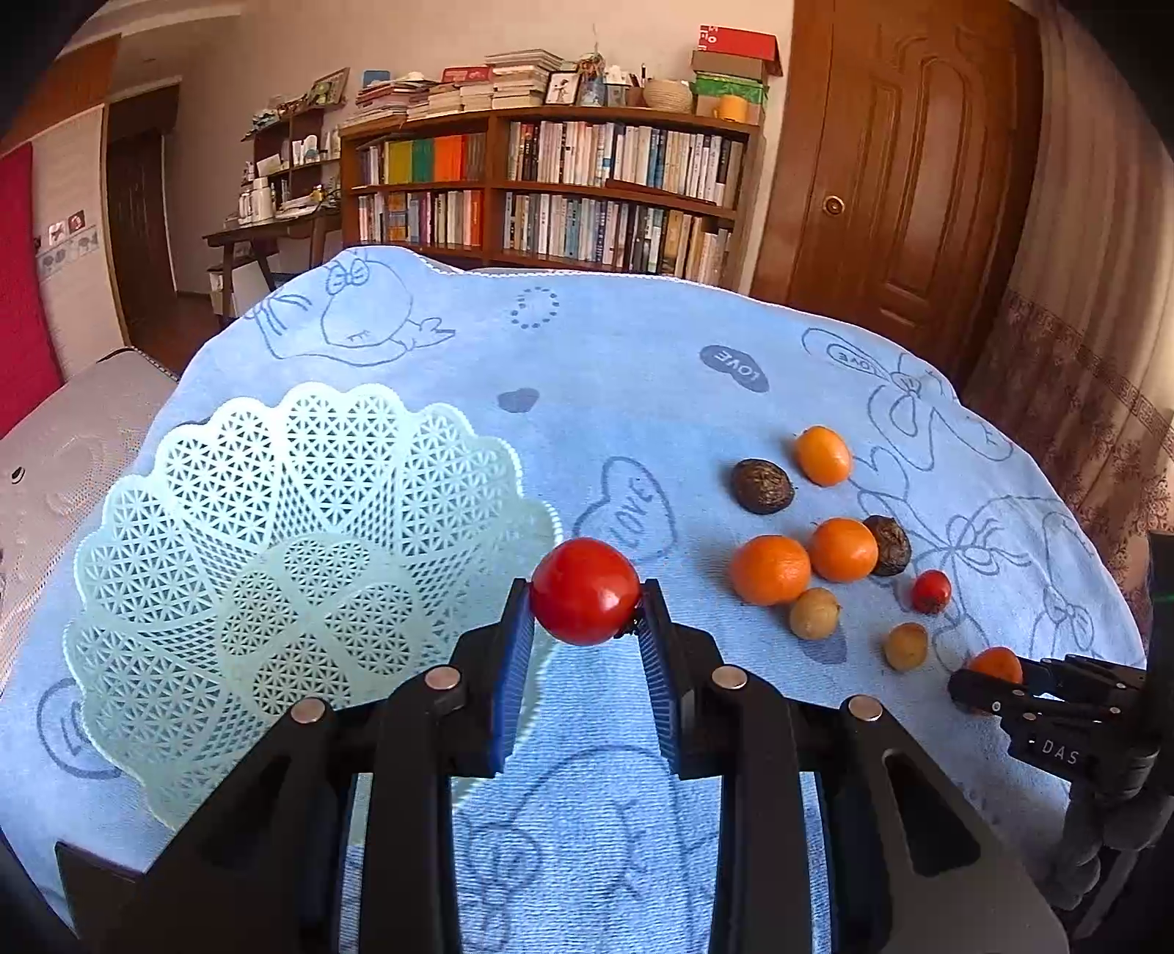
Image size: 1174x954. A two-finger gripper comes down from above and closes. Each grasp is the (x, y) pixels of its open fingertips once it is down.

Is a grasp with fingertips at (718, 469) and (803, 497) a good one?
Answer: Yes

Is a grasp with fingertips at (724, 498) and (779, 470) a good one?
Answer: Yes

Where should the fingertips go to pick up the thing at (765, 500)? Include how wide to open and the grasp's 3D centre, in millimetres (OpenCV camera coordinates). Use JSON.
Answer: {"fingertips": [[730, 463], [787, 517]], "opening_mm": 54, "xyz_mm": [111, 5, 271]}

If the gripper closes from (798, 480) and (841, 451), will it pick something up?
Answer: Yes

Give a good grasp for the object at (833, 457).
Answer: [[791, 433], [840, 499]]

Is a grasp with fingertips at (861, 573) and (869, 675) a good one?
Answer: No

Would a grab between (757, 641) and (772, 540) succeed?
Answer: Yes

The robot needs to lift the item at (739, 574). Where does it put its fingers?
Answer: [[714, 558], [845, 613]]

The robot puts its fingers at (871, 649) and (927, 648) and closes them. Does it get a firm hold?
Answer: Yes

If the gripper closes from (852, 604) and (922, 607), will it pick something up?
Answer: No

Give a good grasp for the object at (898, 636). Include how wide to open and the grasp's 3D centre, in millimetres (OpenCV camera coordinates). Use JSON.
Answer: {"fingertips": [[878, 619], [924, 685]], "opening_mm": 49, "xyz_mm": [171, 92, 185]}

